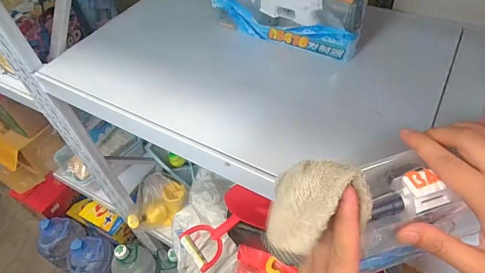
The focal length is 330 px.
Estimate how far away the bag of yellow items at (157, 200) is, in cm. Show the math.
Edge pixels: (127, 224), (187, 188)
Real size ≈ 23.3 cm
Size in the image = sqrt((187 - 127)^2 + (224 - 188)^2) = 70 px
Distance from the camera = focal length * real size / size in the image = 330 * 23.3 / 70 = 109.8 cm
